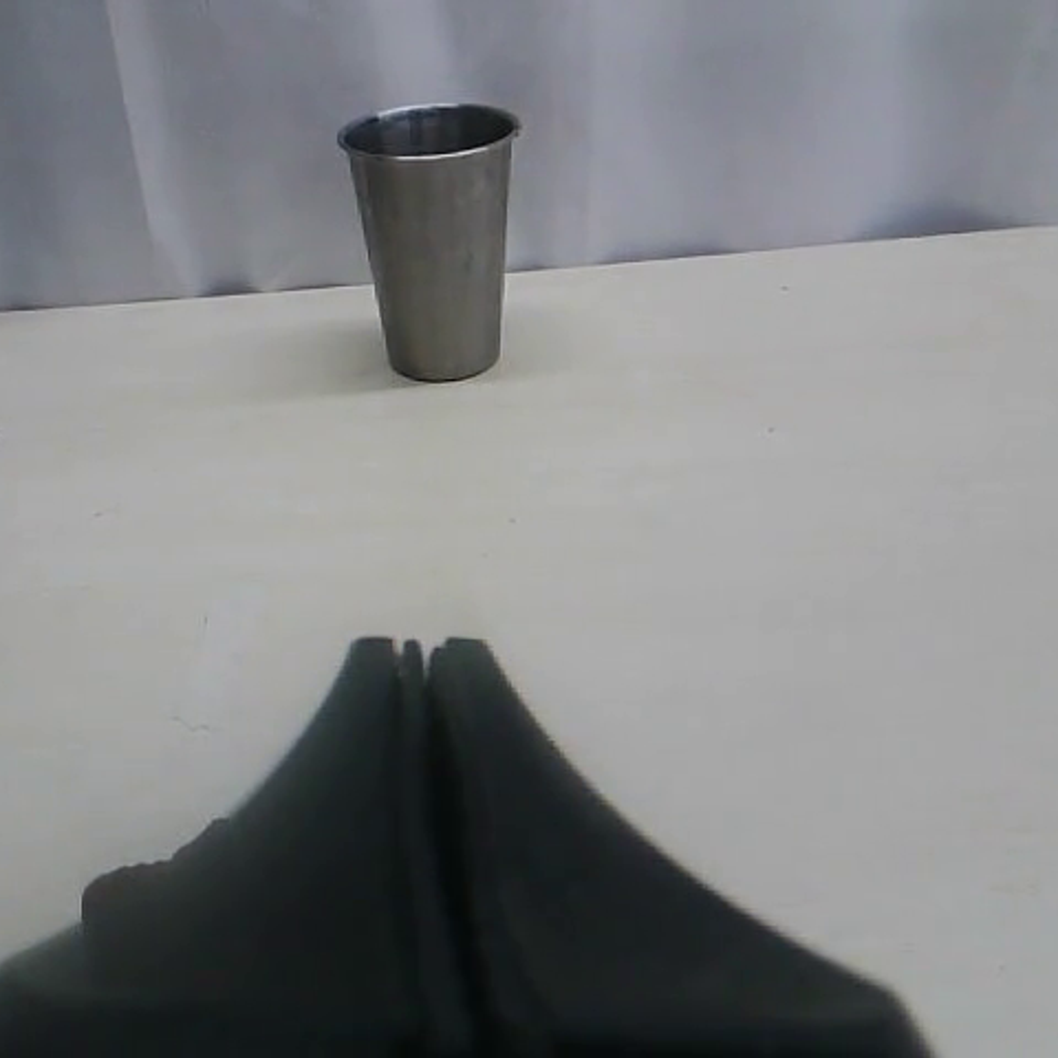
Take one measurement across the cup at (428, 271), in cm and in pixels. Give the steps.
Real size: about 14.2 cm
Opposite edges: (428, 106), (428, 382)
Size in the image = 382 - 106 = 276 px
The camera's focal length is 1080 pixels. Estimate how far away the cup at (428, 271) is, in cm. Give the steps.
Depth = focal length * real size / size in the image = 1080 * 14.2 / 276 = 55.6 cm
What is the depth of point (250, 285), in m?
0.692
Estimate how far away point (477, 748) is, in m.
0.090
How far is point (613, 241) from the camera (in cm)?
68.3
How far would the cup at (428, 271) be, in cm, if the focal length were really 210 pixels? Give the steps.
Depth = focal length * real size / size in the image = 210 * 14.2 / 276 = 10.8 cm
